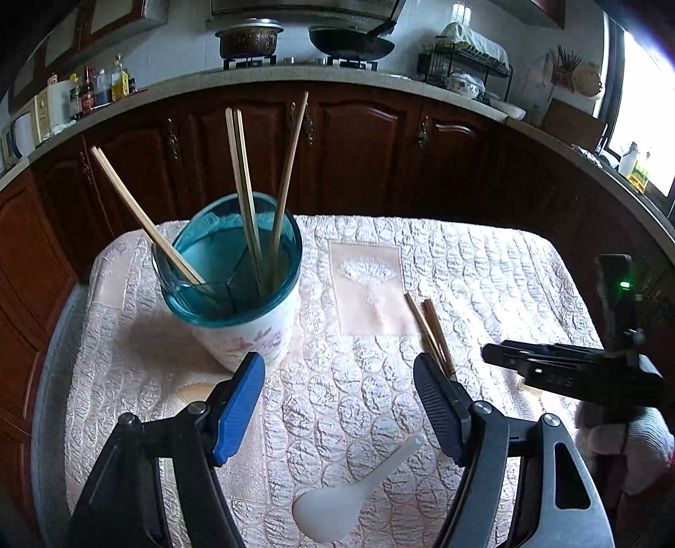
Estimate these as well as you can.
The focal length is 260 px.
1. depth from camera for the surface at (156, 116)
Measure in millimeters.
520 mm
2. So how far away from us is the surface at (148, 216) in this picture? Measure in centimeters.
77 cm
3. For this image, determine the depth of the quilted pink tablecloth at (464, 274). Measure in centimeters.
37 cm
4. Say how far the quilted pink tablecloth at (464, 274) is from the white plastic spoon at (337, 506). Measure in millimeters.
350 mm
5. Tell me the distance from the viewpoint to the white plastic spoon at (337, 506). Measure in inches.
7 in
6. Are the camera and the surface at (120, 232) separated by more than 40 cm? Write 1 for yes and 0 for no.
1
